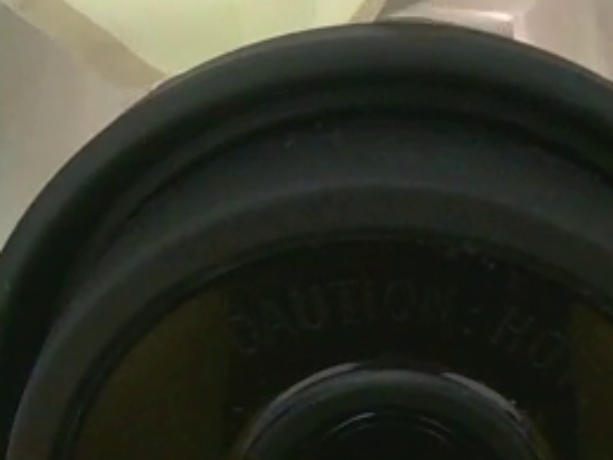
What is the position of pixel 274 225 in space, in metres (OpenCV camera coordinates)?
(-0.002, 0.000, 0.074)

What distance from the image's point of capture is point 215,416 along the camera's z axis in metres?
0.08

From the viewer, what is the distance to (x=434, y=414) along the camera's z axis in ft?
0.26

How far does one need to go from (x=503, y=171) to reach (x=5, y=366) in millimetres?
52

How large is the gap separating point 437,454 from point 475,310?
1.4 centimetres

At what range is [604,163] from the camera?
0.279ft

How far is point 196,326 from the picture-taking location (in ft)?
0.26

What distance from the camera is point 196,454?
8.3 centimetres

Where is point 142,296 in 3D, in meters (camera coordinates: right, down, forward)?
(-0.013, 0.005, 0.077)

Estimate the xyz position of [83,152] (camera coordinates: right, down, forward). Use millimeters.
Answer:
(-21, -7, 88)

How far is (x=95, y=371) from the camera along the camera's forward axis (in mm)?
81

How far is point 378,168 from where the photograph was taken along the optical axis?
7.6cm

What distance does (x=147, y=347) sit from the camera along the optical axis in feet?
0.26

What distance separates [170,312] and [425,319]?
0.070ft

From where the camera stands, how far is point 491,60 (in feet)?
0.27
